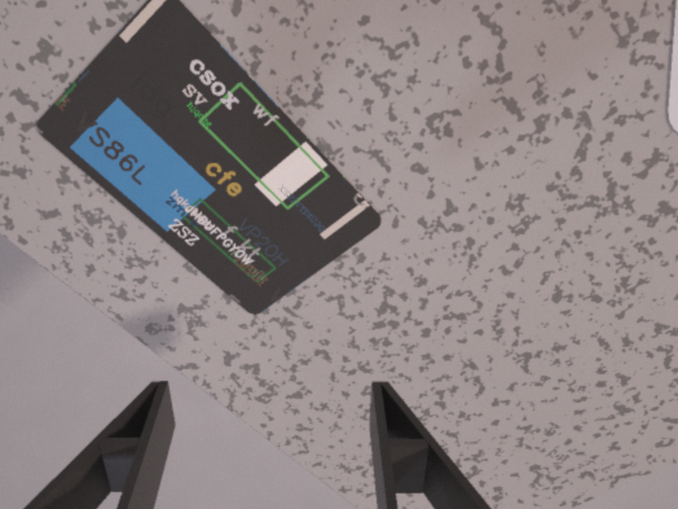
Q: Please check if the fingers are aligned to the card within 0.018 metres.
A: nope
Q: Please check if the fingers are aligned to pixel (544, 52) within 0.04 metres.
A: nope
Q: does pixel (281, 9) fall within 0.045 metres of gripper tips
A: nope
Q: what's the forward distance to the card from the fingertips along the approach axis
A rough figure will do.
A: 0.06 metres ahead.
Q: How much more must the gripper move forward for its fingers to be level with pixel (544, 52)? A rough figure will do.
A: Still 0.06 metres.
